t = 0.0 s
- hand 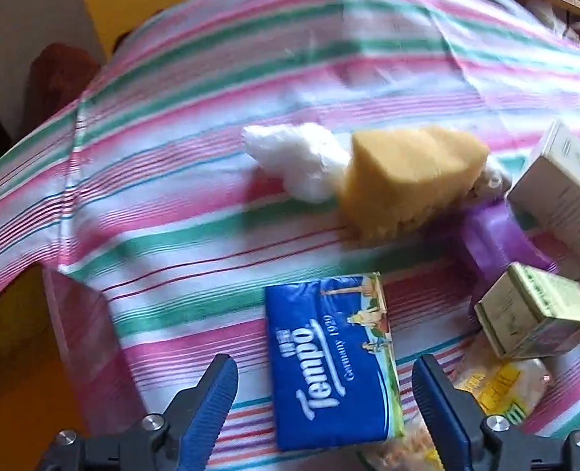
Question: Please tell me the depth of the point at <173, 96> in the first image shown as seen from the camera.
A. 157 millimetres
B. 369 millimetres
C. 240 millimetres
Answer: C

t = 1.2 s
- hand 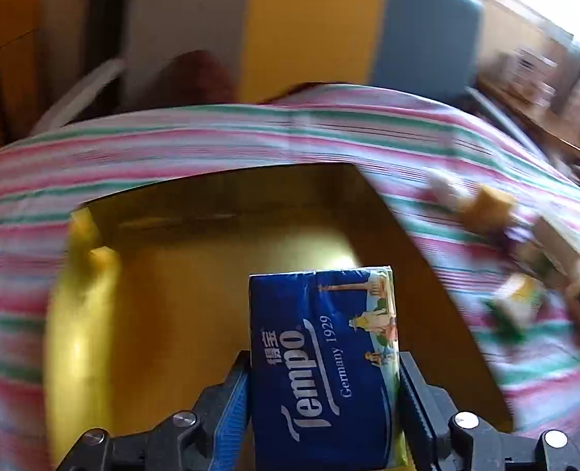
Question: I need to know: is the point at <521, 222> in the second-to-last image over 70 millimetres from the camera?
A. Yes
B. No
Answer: A

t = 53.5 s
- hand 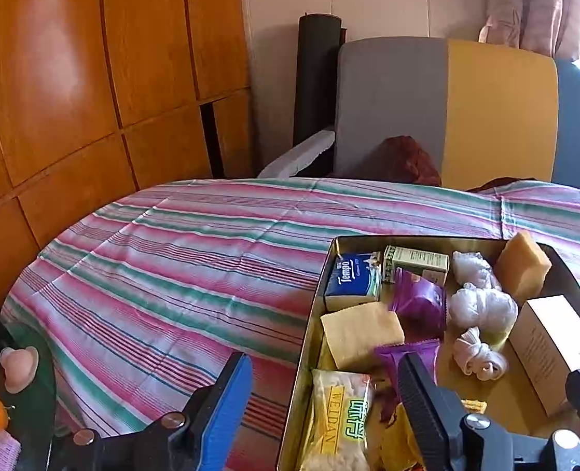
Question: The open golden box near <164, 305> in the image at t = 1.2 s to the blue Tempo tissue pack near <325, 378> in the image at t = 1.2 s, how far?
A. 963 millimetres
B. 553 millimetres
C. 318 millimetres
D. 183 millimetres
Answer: D

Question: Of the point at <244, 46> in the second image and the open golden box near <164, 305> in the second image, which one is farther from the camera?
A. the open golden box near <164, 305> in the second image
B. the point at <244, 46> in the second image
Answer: B

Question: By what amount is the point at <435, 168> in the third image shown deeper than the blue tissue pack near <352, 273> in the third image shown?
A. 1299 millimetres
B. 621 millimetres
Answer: B

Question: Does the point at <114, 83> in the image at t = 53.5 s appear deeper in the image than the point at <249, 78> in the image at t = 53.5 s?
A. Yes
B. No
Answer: B

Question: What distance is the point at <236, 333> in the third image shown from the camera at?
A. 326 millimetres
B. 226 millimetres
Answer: A

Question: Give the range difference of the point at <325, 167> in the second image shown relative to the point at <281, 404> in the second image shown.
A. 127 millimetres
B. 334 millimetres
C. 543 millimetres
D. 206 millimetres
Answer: D

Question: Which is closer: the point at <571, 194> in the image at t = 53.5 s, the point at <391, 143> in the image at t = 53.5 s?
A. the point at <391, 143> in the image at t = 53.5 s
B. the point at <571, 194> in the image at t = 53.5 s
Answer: B

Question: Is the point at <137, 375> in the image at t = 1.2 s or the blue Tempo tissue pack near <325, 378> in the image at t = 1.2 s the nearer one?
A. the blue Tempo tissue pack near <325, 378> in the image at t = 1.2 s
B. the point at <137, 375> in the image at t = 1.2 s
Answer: A

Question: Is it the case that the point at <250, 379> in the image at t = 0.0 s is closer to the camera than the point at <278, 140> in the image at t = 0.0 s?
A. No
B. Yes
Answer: B

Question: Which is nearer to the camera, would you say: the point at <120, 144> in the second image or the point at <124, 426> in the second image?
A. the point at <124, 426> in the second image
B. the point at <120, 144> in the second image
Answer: A

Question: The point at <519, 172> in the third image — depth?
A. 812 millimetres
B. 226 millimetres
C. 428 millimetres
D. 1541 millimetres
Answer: A

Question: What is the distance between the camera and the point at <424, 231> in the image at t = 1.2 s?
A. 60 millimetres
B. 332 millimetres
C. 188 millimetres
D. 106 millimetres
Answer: B

